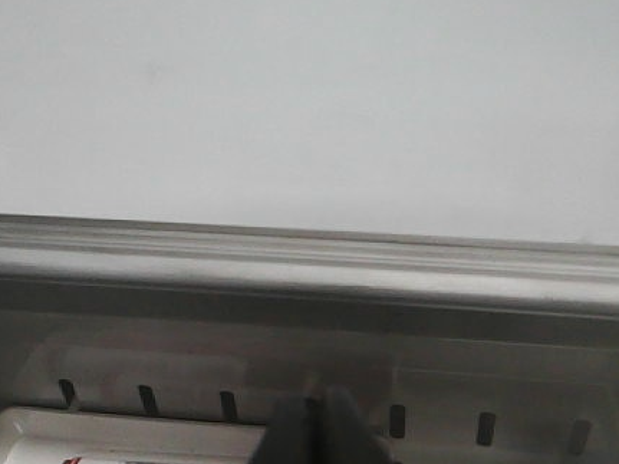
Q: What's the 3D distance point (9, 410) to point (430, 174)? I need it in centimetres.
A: 25.0 cm
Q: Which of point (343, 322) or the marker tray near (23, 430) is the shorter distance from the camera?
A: point (343, 322)
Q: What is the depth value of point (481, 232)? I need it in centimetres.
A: 21.0 cm
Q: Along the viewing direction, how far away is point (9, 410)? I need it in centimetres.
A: 34.6 cm
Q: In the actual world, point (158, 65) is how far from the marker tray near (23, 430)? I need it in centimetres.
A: 21.4 cm
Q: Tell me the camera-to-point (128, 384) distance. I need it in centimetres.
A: 31.9 cm
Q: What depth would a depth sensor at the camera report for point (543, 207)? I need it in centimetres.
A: 20.8 cm
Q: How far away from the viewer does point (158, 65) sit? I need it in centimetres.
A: 22.8 cm
